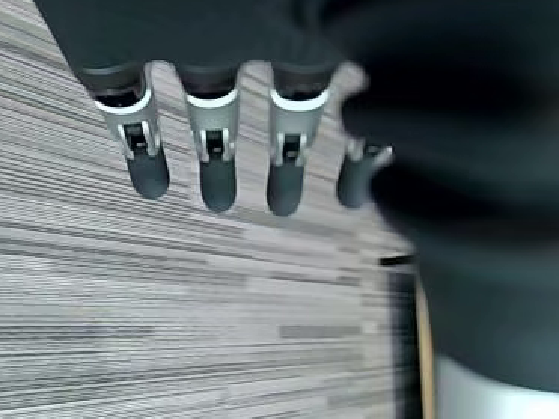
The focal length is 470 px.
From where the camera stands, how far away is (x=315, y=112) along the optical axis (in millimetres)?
128

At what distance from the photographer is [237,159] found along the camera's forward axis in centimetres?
96.4

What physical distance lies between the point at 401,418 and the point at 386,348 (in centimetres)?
20.2

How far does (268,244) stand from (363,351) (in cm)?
40.9

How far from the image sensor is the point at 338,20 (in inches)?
2.75

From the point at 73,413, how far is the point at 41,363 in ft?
0.283

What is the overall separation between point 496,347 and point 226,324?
2.709ft

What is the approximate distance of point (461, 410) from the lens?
93 millimetres

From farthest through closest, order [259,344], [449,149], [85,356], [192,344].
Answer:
[259,344] > [192,344] > [85,356] > [449,149]

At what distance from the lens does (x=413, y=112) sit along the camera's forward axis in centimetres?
6.5

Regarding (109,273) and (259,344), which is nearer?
(109,273)

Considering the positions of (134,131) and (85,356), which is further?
(85,356)

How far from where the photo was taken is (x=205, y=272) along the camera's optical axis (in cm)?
85.5

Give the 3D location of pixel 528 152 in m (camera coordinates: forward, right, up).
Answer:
(0.058, 0.030, 0.007)

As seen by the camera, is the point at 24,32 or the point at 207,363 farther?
the point at 207,363

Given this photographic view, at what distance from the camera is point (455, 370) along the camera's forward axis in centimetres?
8.7

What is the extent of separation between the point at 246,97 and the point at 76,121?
370 mm

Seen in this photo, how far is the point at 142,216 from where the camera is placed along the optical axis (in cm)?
78.6

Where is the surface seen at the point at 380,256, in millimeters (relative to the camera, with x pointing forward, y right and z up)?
(1287, 277, -132)

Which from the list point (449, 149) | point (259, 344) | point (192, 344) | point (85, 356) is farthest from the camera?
point (259, 344)

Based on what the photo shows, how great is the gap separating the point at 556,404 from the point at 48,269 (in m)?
0.693

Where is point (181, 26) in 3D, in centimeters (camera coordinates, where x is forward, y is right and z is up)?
(8.6, -1.7, 3.0)

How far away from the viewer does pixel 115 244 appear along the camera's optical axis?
2.434 feet
